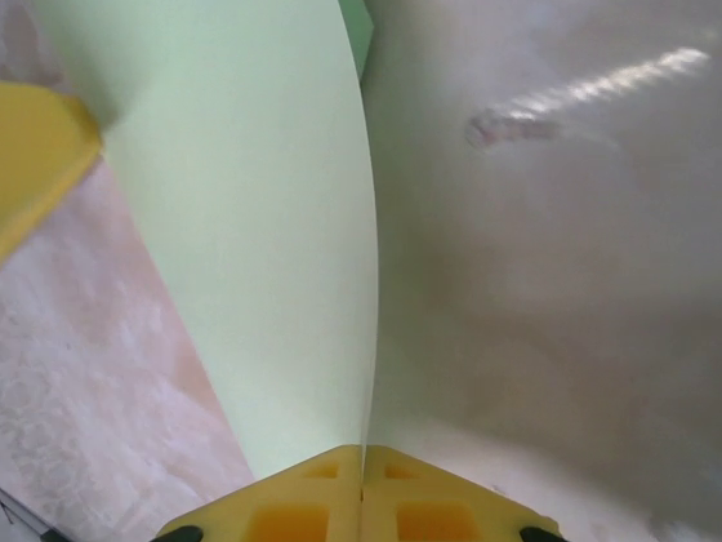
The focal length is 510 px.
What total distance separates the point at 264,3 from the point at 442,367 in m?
0.074

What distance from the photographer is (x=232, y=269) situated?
127 millimetres

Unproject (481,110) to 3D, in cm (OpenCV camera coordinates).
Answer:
(1.8, -2.4, 7.6)

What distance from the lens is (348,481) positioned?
7.5 cm

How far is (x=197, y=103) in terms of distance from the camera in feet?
0.367

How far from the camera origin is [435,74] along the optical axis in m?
0.078

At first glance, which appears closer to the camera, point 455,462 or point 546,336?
point 546,336

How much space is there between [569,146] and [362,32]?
37mm

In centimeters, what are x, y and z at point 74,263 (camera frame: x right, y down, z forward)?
(-10.9, -0.3, 19.2)

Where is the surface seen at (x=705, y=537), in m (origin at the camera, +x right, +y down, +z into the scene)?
(0.053, 0.041, 0.077)

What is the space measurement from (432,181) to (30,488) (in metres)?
0.497

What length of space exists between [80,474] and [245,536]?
29.8 cm

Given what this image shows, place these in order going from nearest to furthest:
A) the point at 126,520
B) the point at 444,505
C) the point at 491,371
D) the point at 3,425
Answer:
the point at 444,505, the point at 491,371, the point at 126,520, the point at 3,425

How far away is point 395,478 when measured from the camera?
0.255 feet

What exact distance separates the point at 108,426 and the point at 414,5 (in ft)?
0.765

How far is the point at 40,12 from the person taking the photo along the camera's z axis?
0.142 meters

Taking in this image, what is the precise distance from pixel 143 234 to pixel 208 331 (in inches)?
1.34

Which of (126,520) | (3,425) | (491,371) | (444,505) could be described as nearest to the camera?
(444,505)

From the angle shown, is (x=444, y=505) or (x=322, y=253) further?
(x=322, y=253)

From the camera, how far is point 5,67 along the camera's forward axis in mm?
169

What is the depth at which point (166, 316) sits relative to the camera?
0.525 feet

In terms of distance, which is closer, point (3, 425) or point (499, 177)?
point (499, 177)

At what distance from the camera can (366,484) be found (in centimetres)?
7.4
